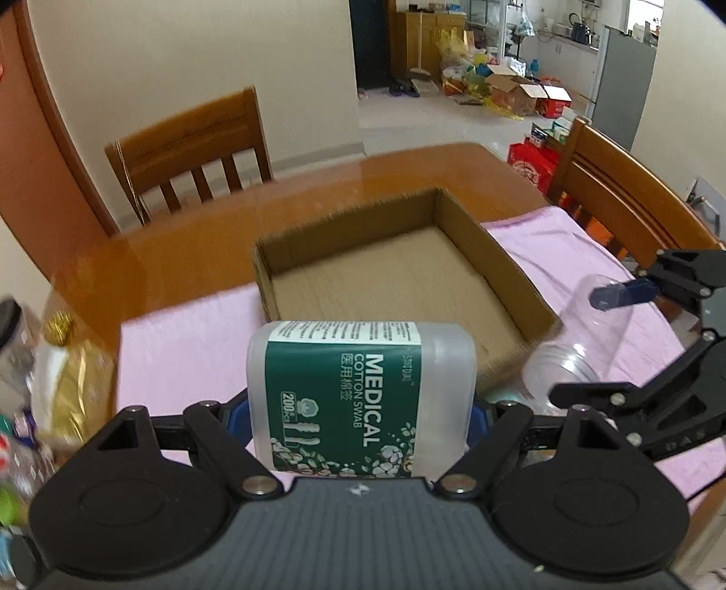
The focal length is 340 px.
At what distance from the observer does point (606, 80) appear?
1265mm

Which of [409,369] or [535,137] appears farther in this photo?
[535,137]

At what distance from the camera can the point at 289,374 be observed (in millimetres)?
108

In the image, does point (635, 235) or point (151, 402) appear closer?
point (151, 402)

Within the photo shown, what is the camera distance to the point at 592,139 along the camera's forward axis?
45.5cm

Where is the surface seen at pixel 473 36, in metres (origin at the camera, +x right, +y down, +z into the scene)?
(1.341, -3.133, 2.837)

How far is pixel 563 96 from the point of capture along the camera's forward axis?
2.415m

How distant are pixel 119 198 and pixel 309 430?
7.753 ft

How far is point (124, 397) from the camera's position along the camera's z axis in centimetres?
33.3

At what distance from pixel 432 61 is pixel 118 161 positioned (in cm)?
357.9

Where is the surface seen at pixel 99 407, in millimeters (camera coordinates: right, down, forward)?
(-311, 122, 302)

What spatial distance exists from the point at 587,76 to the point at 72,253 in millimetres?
5139

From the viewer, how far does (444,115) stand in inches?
99.34

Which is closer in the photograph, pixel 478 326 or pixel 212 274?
pixel 478 326

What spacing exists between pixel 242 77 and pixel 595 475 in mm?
2086

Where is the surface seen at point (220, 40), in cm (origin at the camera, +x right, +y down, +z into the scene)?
(-74.1, -142.1, 127.9)

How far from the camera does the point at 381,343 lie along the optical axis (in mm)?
111

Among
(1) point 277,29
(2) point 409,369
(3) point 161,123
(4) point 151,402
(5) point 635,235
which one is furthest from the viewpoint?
(1) point 277,29

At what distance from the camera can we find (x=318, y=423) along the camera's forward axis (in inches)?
4.35

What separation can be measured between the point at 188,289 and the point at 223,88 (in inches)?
67.15

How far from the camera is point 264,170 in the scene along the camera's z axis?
2.500ft

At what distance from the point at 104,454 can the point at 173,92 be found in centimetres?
207.3

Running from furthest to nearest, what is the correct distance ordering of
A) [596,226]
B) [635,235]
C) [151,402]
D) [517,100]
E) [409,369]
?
1. [517,100]
2. [596,226]
3. [635,235]
4. [151,402]
5. [409,369]
